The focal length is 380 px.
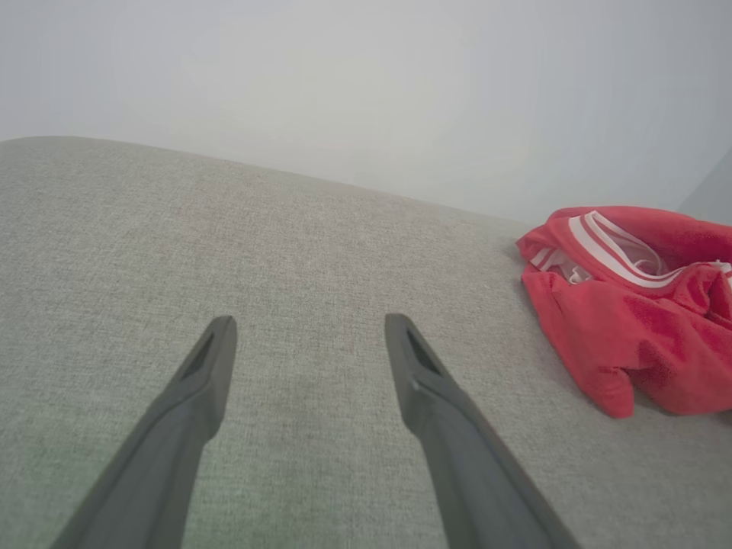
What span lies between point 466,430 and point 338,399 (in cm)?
11.9

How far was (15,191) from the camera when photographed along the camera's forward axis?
0.24 metres

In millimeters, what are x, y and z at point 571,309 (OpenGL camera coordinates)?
(122, -21, -242)

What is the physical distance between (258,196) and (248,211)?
0.095ft

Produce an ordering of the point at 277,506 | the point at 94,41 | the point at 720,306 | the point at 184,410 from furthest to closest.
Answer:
the point at 94,41
the point at 720,306
the point at 277,506
the point at 184,410

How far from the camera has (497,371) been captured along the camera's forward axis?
0.22 m

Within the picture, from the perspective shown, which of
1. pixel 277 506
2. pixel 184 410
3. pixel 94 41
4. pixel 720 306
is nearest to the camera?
pixel 184 410

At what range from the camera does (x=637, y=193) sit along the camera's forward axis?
67.9 centimetres

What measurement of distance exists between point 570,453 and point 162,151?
401mm

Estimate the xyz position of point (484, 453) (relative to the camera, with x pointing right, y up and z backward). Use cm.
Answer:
(2.0, -3.1, -6.8)

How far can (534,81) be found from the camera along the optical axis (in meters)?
0.54

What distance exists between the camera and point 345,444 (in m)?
0.17

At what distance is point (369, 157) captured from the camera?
571 mm

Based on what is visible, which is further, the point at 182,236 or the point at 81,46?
the point at 81,46

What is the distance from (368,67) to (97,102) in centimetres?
37.7

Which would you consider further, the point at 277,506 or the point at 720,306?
the point at 720,306

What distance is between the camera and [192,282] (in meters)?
0.21

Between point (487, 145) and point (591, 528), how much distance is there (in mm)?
520

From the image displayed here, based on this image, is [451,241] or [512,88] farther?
[512,88]

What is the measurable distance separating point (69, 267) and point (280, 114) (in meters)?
0.39

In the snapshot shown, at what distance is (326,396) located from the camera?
18.1 centimetres

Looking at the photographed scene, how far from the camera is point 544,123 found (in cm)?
57.7

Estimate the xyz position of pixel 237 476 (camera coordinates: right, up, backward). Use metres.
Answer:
(-0.051, -0.081, -0.146)
